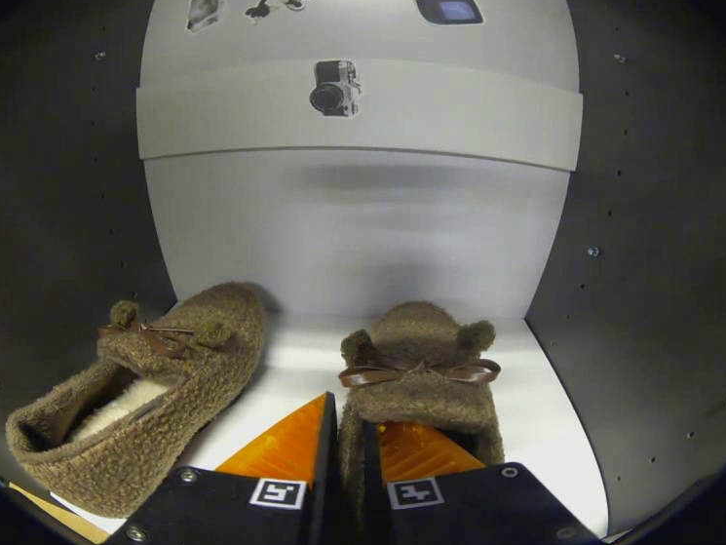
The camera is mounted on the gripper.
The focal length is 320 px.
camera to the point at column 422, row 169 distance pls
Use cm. approx. 20.6 centimetres
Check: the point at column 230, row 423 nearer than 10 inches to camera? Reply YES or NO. YES
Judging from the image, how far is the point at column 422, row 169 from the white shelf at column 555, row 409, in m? approx. 0.216 metres
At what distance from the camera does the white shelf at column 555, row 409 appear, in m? approx. 0.174 metres
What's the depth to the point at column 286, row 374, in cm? approx. 21.2 centimetres
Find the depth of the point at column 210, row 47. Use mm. approx. 156 millimetres
